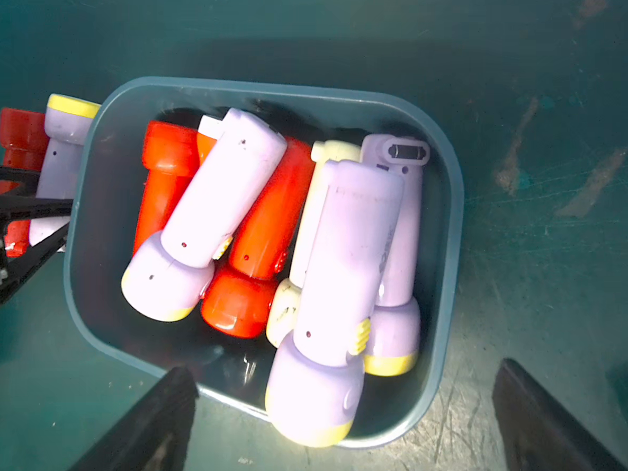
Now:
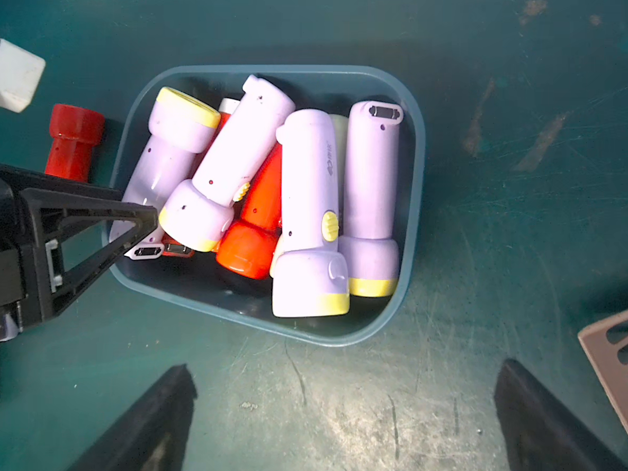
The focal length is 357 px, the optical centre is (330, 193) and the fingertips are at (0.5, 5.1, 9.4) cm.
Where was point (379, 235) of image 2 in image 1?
[398, 301]
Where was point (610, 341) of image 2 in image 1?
out of view
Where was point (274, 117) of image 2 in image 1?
[261, 164]
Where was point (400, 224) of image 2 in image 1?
[424, 286]
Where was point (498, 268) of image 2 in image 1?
[535, 331]
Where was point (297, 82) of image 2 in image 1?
[295, 105]
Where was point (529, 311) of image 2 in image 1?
[570, 382]
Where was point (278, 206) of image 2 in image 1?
[275, 252]
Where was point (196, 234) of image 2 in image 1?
[167, 306]
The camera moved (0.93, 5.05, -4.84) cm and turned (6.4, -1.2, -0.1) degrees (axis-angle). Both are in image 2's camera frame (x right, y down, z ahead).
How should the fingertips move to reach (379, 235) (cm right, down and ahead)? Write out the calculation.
In image 1: (398, 301)
Lens distortion: small
With the camera's turn undone = (398, 301) rotated by (-6.4, 1.2, 0.1) degrees = (409, 347)
Shift in y = 347 − 235 = 112 px
Pixels from centre = 347 − 193 = 154 px
Depth = (focal length × move down − pixels from centre × move ahead) / shift = (357 × 5.05 − 154 × (-4.84)) / 112 = (1802.85 − (-745.36)) / 112 = 2548.21 / 112 = 22.8 cm
Right of the camera ≈ 3.2 cm
Down from the camera ≈ 2.5 cm
From the fingertips = (right, down, depth) − fingertips = (3.2, 2.5, 22.8) − (0.5, 5.1, 9.4) = (2.7, -2.6, 13.4) cm
Would closing now pinch that exact spot? no
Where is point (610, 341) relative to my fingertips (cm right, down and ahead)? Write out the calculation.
In image 1: out of view, so can't triangulate
Depth ≈ 20.8 cm
Right of the camera ≈ 16.4 cm
Down from the camera ≈ 8.1 cm
From the fingertips = (right, down, depth) − fingertips = (16.4, 8.1, 20.8) − (0.5, 5.1, 9.4) = (15.9, 3.0, 11.4) cm
Would closing now pinch that exact spot? no
